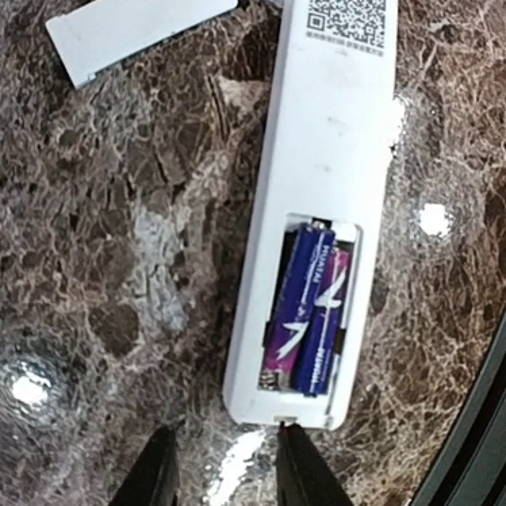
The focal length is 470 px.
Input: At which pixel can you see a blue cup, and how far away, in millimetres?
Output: Not in view
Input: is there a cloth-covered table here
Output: No
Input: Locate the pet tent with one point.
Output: Pet tent not found
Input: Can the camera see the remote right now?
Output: Yes
